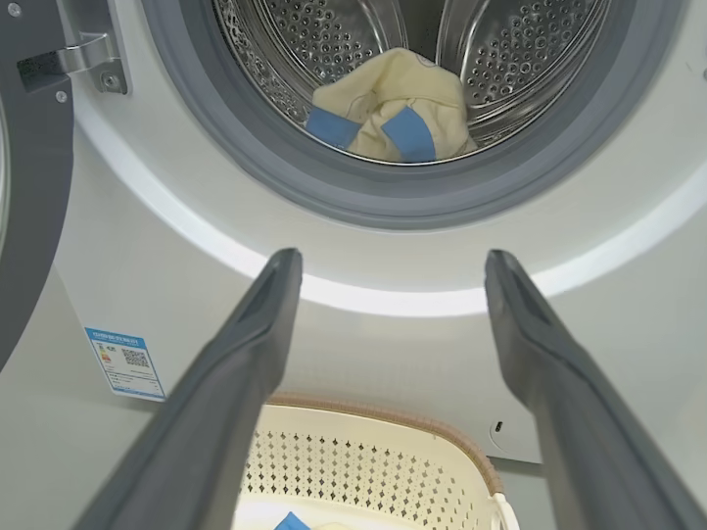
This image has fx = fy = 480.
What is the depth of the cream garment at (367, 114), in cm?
44.1
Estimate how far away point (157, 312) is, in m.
0.449
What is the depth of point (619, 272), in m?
0.356
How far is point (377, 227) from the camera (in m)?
0.389
